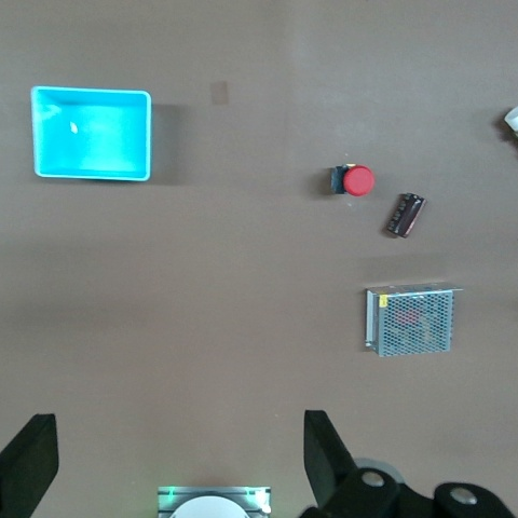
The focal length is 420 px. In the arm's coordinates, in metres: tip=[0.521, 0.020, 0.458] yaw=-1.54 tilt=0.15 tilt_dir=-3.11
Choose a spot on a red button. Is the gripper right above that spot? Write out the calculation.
Red button: pixel (358, 180)
Spot straight below the gripper: (202, 230)
Gap right in the image ≈ 0.202 m
Gap up in the image ≈ 0.073 m
Image right, in the arm's axes = (cos(yaw), sin(yaw)) = (cos(-1.54), sin(-1.54)) = (0.031, -1.000)
Image up, in the arm's axes = (-sin(yaw), cos(yaw)) = (1.000, 0.031)
Move = gap right × image right + gap up × image up = 0.202 × (0.031, -1.000) + 0.073 × (1.000, 0.031) = (0.079, -0.200) m
Goal = tip + move = (0.521, 0.020) + (0.079, -0.200) = (0.600, -0.180) m
Length of the move = √(0.079² + (-0.200)²) = 0.215 m
Lined up (within 0.02 m)? 0.215 ≥ 0.02, so no
